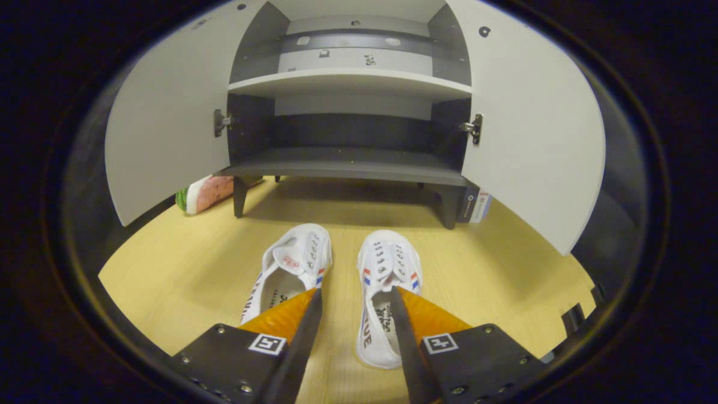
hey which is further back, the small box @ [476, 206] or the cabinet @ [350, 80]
small box
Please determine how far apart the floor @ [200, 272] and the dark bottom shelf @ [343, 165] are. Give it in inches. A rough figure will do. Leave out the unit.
13
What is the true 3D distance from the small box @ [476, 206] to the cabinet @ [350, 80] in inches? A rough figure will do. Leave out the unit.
16
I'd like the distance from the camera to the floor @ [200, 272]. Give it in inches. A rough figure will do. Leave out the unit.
8
